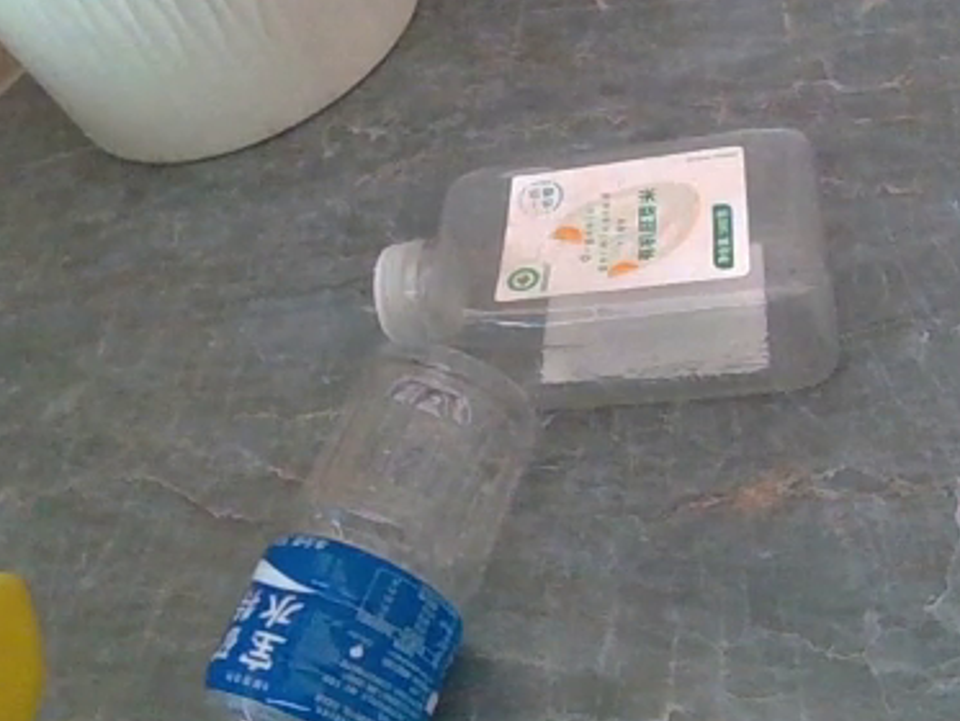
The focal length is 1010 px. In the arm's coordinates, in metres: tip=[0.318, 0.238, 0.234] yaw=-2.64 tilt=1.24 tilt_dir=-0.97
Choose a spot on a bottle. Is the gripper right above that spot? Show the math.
Bottle: pixel (328, 668)
Spot straight below the gripper: below the image
Gap right in the image: about -0.101 m
Gap up in the image: about 0.063 m
Image right, in the arm's axes = (cos(yaw), sin(yaw)) = (cos(-2.64), sin(-2.64)) = (-0.877, -0.481)
Image up, in the arm's axes = (-sin(yaw), cos(yaw)) = (0.481, -0.877)
Move = gap right * image right + gap up * image up = -0.101 * (-0.877, -0.481) + 0.063 * (0.481, -0.877) = (0.119, -0.007) m
New position = tip + move = (0.318, 0.238) + (0.119, -0.007) = (0.437, 0.231) m
Distance to move = sqrt(0.119^2 + (-0.007)^2) = 0.119 m
Lined up (within 0.02 m)? 0.119 >= 0.02, so no
